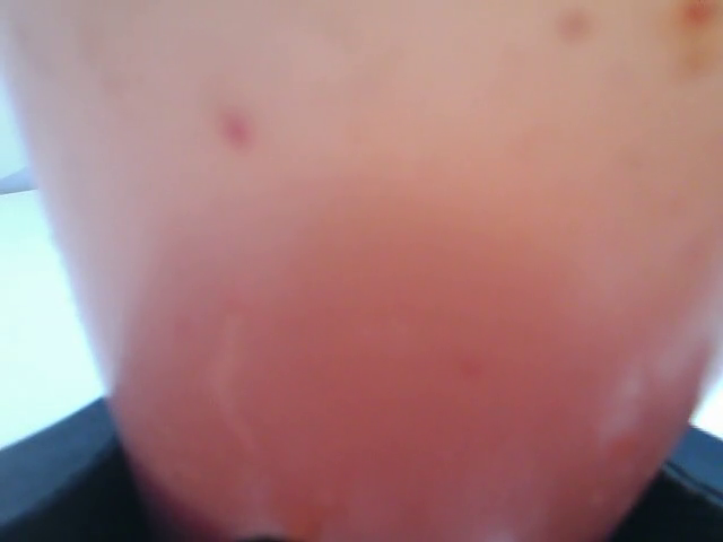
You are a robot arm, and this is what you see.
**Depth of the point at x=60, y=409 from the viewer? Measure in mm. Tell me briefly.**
Roughly 254mm.

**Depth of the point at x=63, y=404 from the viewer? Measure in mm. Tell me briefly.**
Roughly 256mm.

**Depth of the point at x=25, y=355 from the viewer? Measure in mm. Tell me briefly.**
Roughly 277mm.

